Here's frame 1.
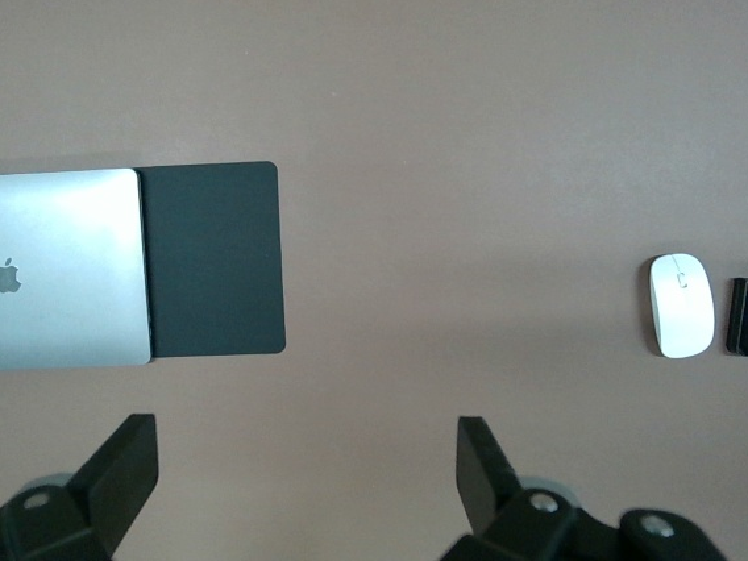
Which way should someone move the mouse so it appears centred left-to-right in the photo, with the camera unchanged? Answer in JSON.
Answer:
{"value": "left"}
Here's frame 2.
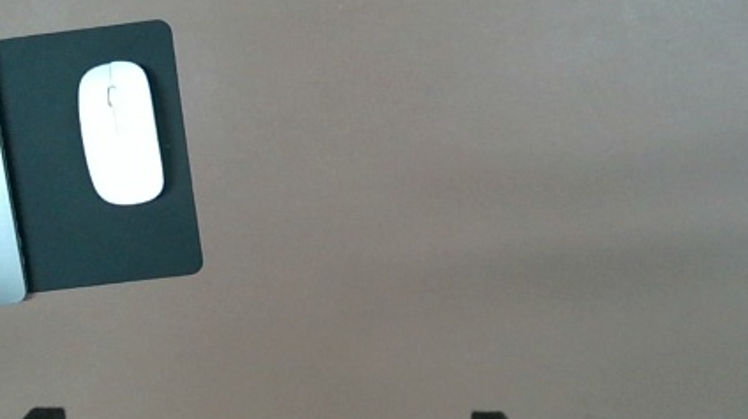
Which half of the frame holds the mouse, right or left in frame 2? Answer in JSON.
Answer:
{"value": "left"}
